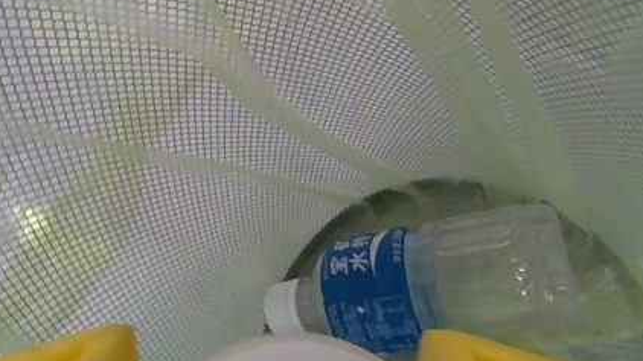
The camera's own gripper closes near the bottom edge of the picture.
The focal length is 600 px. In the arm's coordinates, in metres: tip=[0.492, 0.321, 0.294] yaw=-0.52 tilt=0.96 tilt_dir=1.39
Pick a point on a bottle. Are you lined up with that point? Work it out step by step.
Bottle: at (425, 267)
Where the gripper would land if lowered vertically: (279, 358)
Offset right in the image ≈ -0.020 m (measured parallel to the ground, though from here the point appears right of the landing spot)
Offset up in the image ≈ 0.060 m
Image right, in the arm's axes = (cos(yaw), sin(yaw)) = (cos(-0.52), sin(-0.52)) = (0.868, -0.497)
Image up, in the arm's axes = (-sin(yaw), cos(yaw)) = (0.497, 0.868)
Move = offset right × image right + offset up × image up = -0.020 × (0.868, -0.497) + 0.060 × (0.497, 0.868) = (0.012, 0.062) m
Goal = tip + move = (0.492, 0.321) + (0.012, 0.062) = (0.504, 0.383) m
Length of the move = √(0.012² + 0.062²) = 0.063 m
Lined up (within 0.02 m)? 0.063 ≥ 0.02, so no
